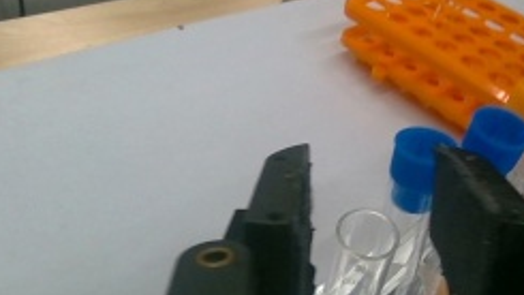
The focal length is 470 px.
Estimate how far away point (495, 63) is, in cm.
31.3
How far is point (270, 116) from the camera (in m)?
0.32
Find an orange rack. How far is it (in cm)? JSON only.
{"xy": [452, 56], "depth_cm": 30.9}
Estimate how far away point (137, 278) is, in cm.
21.6
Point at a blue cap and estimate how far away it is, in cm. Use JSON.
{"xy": [499, 133], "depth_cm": 10.3}
